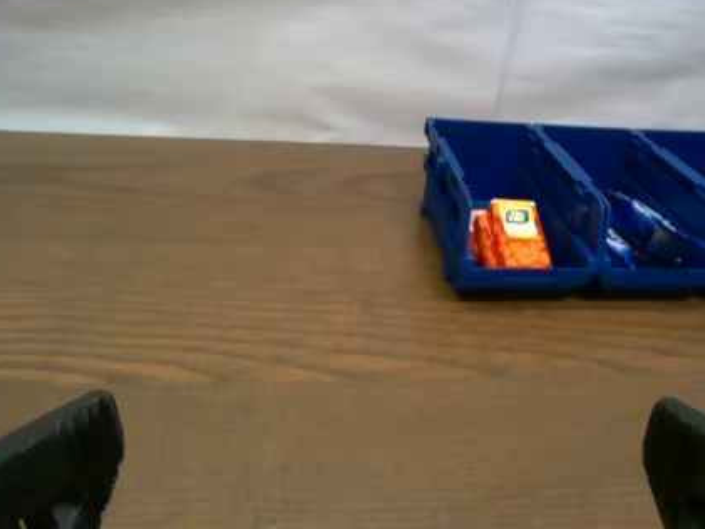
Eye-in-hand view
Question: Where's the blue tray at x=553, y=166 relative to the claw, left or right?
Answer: Right

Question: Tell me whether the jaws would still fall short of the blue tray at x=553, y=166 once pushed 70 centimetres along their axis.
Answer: No

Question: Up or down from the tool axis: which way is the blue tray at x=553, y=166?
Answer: Down

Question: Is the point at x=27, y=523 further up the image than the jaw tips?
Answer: No

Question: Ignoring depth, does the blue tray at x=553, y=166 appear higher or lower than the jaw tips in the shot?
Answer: Higher

